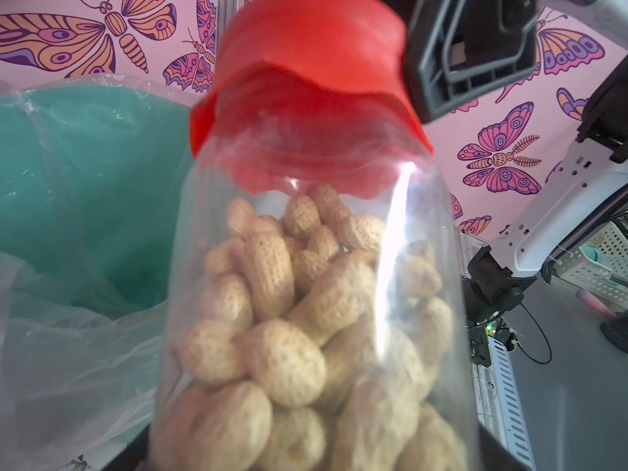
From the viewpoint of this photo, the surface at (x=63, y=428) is 102 mm away.
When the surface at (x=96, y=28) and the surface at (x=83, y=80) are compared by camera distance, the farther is the surface at (x=96, y=28).
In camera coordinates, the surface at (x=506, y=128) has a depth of 593 mm.
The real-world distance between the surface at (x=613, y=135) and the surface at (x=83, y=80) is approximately 538 mm.
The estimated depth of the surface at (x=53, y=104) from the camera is 216 mm.
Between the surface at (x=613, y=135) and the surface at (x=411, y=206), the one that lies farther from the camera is the surface at (x=613, y=135).
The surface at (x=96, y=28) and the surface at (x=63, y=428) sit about 578 mm from each other.
